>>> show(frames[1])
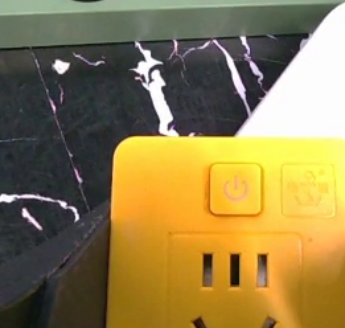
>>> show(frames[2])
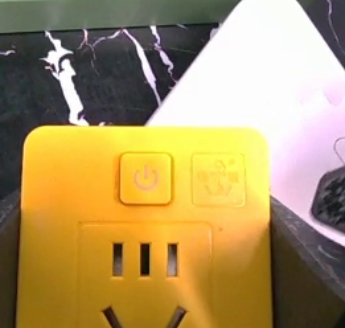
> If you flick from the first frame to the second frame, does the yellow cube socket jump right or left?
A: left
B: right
A
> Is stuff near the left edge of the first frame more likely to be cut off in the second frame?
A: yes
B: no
A
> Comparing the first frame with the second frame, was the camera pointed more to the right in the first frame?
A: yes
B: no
B
